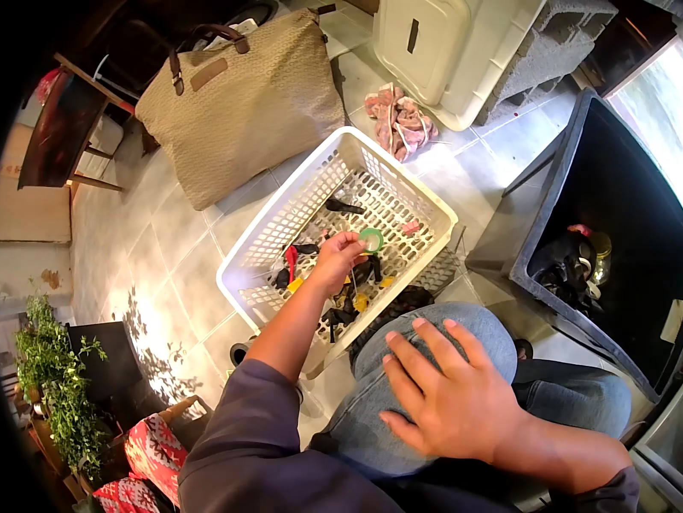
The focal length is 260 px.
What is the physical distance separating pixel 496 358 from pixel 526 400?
181 mm

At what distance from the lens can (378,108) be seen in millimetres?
674

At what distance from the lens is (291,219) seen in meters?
0.654

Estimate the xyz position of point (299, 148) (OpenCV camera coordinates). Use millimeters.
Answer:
(-125, -298, 681)

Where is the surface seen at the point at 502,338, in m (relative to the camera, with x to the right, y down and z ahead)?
(0.164, 0.086, 0.226)

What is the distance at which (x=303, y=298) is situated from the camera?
0.454 meters

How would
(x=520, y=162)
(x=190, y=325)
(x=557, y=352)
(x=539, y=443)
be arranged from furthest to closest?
(x=190, y=325) → (x=520, y=162) → (x=557, y=352) → (x=539, y=443)

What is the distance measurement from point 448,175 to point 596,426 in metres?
0.677

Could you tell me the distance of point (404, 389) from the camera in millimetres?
216

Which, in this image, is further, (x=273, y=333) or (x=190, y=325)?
(x=190, y=325)

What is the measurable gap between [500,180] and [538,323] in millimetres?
431

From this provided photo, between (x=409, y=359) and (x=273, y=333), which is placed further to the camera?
(x=273, y=333)

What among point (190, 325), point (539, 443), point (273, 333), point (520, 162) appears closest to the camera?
point (539, 443)

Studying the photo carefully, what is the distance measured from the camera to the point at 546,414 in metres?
0.231

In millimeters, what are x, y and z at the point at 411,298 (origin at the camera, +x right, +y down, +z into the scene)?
(182, 109, 666)

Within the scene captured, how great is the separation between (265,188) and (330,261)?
454 millimetres

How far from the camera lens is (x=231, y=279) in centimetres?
61.8

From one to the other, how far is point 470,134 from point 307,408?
39.17 inches

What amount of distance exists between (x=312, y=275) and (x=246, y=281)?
0.275 meters

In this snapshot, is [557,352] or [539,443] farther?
[557,352]

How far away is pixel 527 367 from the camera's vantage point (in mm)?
428

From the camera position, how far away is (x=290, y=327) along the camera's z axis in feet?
1.372

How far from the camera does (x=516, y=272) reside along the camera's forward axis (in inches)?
9.13
